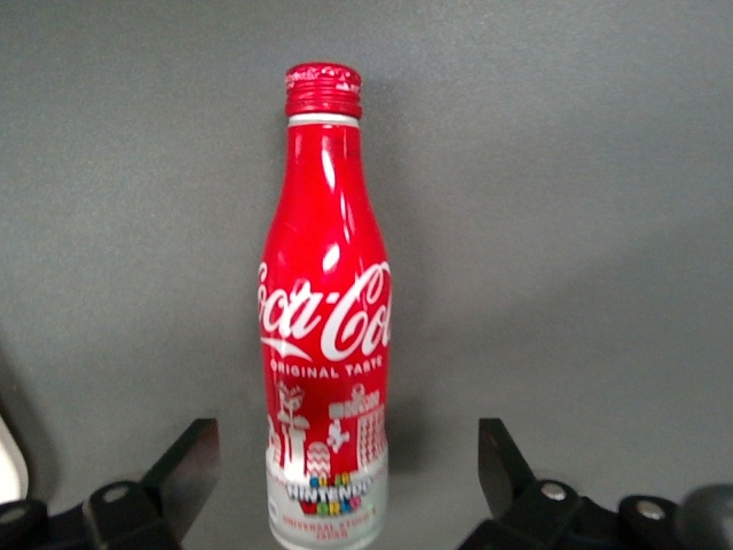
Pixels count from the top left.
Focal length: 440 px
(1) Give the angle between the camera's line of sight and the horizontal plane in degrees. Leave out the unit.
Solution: 80
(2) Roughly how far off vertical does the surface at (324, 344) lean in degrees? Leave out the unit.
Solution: 87
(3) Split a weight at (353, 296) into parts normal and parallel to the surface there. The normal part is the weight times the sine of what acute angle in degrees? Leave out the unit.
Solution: 65
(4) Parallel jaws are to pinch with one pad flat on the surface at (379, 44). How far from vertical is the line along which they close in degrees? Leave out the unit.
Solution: 0
